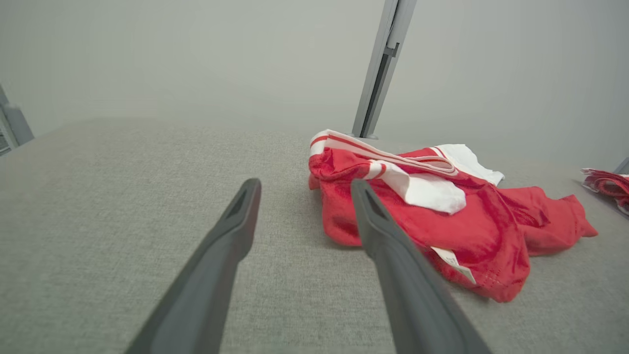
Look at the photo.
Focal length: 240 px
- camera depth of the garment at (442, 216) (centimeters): 20.7
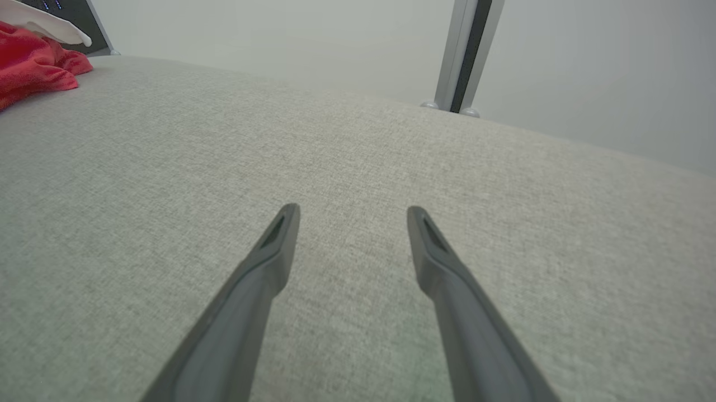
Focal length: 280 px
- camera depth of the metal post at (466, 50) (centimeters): 46.8
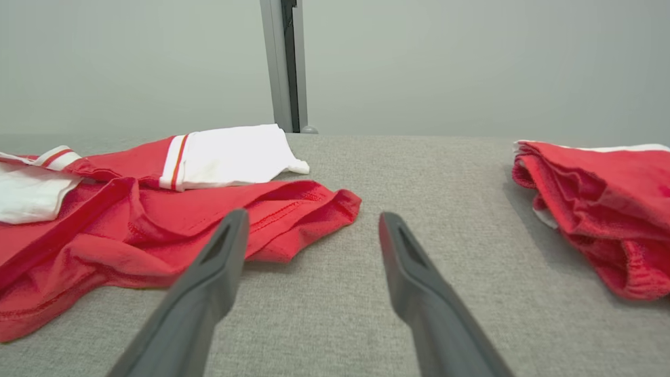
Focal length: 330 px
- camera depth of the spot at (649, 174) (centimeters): 23.5
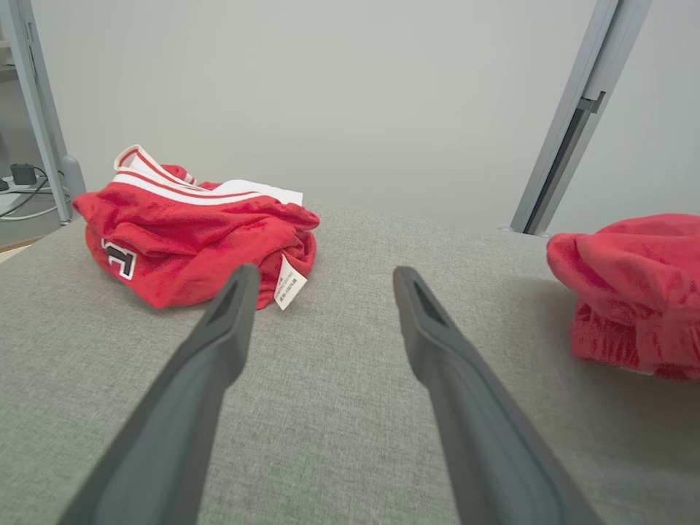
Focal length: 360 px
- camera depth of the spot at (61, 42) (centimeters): 63.5
